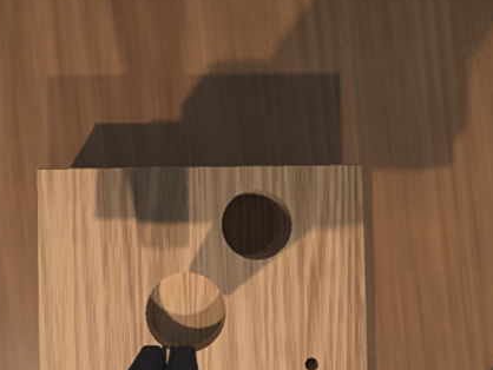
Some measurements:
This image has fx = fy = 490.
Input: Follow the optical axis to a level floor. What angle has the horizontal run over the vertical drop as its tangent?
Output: ~8°
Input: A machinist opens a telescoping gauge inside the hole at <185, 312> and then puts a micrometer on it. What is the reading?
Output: ~3 centimetres
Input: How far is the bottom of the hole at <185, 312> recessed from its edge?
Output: ~1 centimetre
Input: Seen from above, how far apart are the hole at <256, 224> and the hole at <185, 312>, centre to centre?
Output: ~4 centimetres
